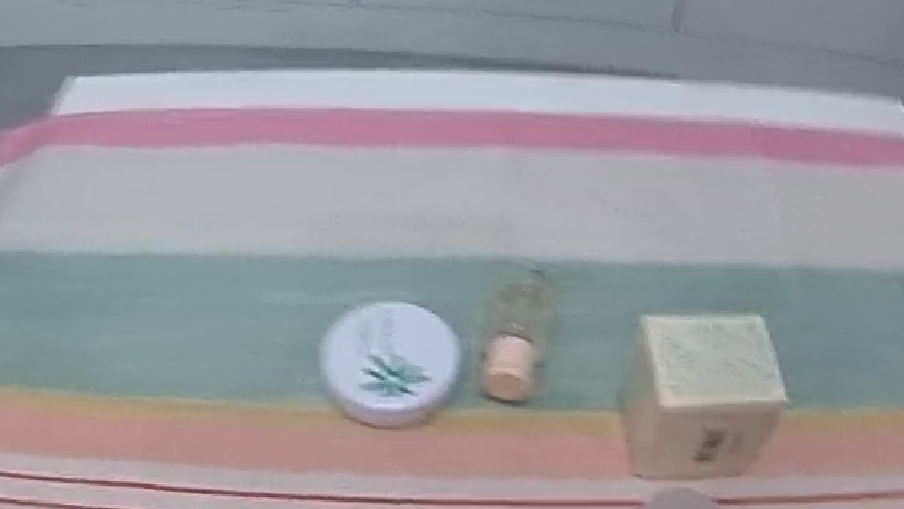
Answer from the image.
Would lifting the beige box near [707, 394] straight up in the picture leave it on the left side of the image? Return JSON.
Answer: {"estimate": "no"}
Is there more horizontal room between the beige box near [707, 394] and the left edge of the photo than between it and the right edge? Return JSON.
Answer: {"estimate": "yes"}
